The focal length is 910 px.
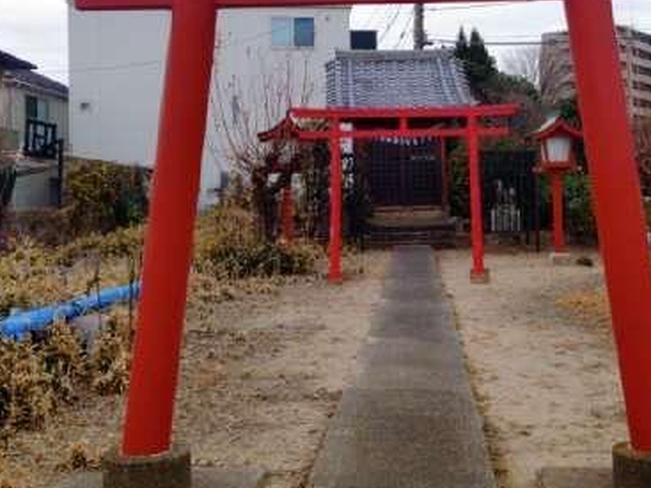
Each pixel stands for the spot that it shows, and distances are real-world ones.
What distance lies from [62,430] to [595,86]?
11.8 ft

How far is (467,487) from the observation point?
4081mm

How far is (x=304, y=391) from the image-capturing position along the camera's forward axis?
6.48 meters

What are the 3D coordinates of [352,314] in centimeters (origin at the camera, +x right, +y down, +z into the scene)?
(30, 77, 1000)

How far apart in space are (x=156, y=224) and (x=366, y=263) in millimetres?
11698

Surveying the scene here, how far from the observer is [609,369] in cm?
710

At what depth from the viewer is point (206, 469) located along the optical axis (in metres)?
4.57

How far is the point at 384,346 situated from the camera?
7.72m

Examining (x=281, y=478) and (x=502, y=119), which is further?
(x=502, y=119)

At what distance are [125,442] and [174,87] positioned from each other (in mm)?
1561

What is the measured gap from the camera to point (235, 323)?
9517 millimetres

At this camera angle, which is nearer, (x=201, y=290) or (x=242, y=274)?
(x=201, y=290)

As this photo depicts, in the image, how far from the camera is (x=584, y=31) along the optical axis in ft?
12.7

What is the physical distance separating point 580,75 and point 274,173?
11069mm

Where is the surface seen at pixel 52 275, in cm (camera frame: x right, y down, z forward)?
(-259, 29, 886)

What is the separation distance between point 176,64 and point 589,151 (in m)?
1.86

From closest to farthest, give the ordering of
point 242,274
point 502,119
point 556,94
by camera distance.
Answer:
1. point 242,274
2. point 502,119
3. point 556,94

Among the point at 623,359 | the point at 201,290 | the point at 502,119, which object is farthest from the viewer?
the point at 502,119

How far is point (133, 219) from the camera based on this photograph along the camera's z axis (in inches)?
883

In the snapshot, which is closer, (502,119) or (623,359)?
(623,359)

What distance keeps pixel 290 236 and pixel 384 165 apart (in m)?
6.22

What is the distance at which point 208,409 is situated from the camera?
238 inches

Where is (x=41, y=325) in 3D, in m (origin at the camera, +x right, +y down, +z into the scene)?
(-1.91, 0.54, 6.33)
